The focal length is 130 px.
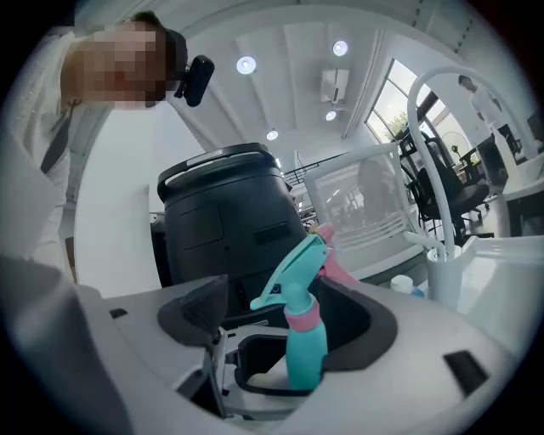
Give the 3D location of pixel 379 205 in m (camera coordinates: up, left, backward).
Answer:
(0.044, -0.450, -0.440)

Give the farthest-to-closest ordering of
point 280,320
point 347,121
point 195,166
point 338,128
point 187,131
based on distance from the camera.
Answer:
point 338,128, point 347,121, point 187,131, point 195,166, point 280,320

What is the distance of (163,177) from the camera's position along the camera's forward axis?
0.356 metres

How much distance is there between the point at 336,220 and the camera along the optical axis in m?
0.497

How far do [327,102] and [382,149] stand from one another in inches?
223.43

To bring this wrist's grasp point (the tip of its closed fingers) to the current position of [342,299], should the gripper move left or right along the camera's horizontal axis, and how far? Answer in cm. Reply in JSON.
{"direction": "right", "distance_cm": 4.3}

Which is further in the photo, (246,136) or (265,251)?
(246,136)

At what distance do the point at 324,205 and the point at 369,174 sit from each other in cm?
22.1

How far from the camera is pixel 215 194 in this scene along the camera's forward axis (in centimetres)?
40.4

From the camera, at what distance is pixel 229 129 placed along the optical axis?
4719mm

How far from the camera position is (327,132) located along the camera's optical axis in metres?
5.213

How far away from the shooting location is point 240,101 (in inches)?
142.81

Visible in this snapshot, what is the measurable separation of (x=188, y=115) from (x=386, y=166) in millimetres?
5714

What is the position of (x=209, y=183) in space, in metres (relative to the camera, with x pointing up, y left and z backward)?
(0.110, 0.213, -0.413)

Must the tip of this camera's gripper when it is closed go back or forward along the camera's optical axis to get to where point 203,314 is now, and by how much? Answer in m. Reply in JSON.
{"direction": "back", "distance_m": 0.050}

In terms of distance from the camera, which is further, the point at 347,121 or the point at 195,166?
the point at 347,121

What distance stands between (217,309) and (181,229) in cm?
41.2

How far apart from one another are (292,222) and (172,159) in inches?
86.51

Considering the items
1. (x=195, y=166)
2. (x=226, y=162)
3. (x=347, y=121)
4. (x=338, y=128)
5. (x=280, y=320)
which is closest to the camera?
(x=280, y=320)

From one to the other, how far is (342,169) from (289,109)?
5580 mm

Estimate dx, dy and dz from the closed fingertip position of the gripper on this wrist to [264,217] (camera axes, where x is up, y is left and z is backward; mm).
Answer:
(49, 13, -296)

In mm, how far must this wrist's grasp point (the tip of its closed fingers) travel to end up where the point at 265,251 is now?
275

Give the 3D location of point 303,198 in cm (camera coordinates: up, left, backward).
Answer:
(79.1, -148.8, -569.9)

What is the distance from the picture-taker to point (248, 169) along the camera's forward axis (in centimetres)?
44.0

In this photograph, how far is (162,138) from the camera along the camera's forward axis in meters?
1.452

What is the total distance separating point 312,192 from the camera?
19.43 inches

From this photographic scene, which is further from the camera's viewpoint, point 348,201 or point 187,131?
point 187,131
